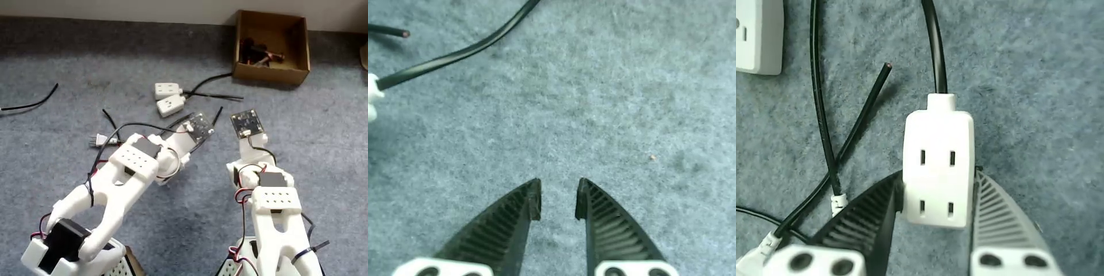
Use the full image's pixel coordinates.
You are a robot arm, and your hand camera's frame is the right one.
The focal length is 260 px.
length the outlet socket at x=938, y=146 please
Answer: 5.5 centimeters
How much is the width of the outlet socket at x=938, y=146?
Answer: 3.0 centimeters
